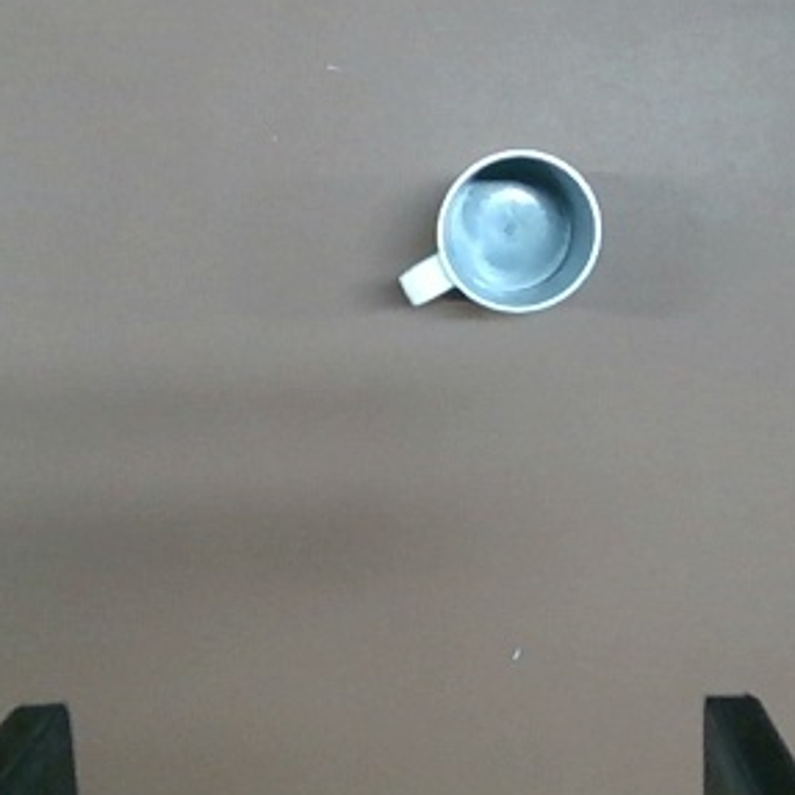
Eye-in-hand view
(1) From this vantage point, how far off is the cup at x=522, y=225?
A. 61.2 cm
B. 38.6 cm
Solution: A
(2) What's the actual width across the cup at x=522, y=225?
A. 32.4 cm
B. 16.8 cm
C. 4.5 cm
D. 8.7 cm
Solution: D
